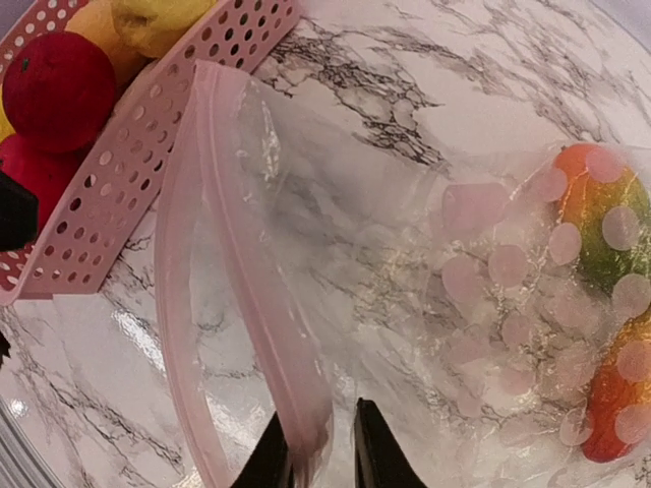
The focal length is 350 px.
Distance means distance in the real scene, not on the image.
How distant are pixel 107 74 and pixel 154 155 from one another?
0.061 metres

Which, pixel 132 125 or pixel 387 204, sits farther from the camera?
pixel 387 204

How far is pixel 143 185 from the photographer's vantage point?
0.208 m

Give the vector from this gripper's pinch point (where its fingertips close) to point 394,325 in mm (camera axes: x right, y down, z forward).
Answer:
(43, -1, 108)

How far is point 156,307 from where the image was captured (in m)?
0.210

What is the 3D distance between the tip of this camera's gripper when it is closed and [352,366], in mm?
109

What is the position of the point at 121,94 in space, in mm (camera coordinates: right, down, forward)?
(-138, -103, 205)

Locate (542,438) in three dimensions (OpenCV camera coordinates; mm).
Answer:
(153, 135, 179)

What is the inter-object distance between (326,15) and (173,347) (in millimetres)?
278

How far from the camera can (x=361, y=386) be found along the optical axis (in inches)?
7.73

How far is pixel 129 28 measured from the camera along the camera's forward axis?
155mm

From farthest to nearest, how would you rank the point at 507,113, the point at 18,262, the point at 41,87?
the point at 507,113, the point at 18,262, the point at 41,87

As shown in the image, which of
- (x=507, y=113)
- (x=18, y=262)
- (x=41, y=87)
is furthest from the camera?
(x=507, y=113)

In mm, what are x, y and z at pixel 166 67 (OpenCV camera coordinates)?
(-78, -89, 154)

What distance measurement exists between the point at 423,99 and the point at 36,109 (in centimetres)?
25.1

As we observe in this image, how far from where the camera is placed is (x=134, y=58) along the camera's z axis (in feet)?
0.666

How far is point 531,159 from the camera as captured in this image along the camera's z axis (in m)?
0.216

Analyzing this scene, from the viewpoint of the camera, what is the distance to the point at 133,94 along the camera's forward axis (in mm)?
150

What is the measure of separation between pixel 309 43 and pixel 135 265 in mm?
210

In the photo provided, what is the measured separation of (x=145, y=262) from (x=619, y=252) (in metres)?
0.300

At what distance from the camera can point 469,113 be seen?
0.740ft

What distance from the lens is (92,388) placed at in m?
0.203

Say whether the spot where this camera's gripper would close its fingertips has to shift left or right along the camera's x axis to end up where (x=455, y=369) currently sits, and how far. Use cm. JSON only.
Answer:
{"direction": "right", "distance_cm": 8.2}

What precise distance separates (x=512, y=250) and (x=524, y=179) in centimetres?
5.3

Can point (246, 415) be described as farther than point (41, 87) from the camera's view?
Yes

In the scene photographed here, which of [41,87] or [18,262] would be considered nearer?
[41,87]

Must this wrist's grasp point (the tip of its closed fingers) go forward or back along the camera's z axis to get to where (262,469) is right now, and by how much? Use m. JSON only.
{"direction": "back", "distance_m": 0.032}
